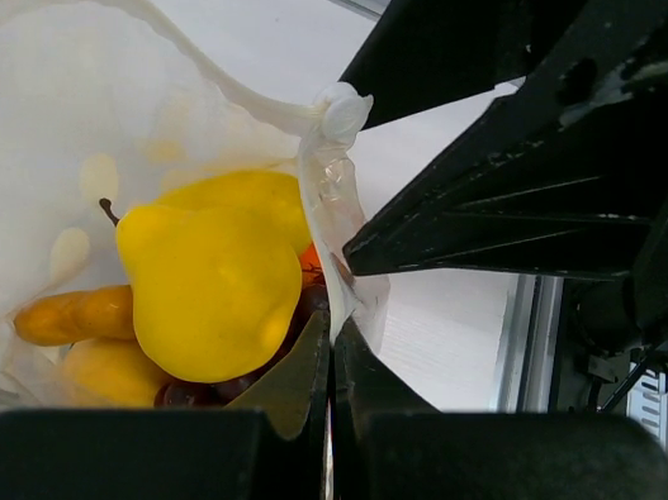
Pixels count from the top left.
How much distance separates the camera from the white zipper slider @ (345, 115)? 15.2 centimeters
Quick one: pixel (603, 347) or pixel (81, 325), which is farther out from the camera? pixel (603, 347)
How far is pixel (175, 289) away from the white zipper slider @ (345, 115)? 9.4 centimeters
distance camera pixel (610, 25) 8.9 centimeters
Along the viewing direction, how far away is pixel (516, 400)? 40.7 centimeters
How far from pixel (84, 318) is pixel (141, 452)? 22.4 centimeters
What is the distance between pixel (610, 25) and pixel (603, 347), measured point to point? 39.5 centimeters
